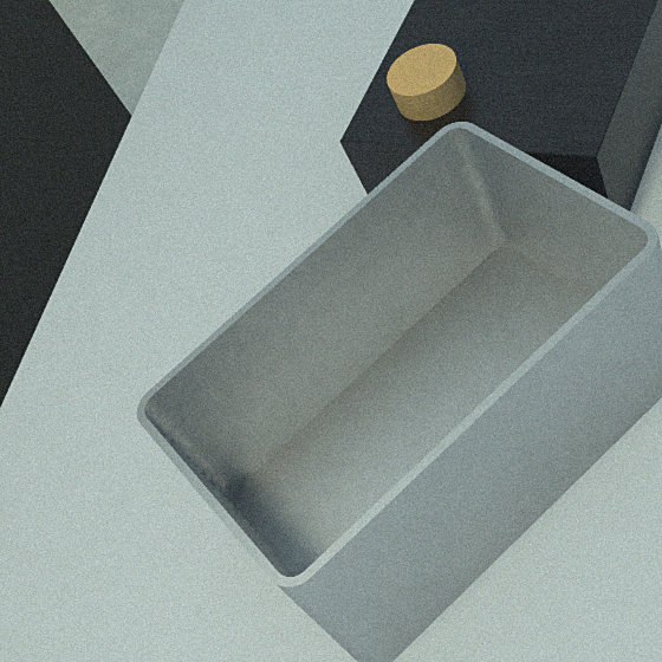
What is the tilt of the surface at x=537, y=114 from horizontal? ~0 deg
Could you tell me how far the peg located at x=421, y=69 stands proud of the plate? ~1.6 cm
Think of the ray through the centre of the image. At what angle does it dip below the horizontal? ~48 deg
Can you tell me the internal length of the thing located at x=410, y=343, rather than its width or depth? ~17.6 cm
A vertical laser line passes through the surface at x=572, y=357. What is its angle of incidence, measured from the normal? ~90 deg
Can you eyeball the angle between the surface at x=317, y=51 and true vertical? ~90 deg
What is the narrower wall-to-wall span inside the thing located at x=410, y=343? ~10.8 cm
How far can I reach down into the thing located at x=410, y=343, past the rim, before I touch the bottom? ~8.0 cm
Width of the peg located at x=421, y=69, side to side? ~3.3 cm
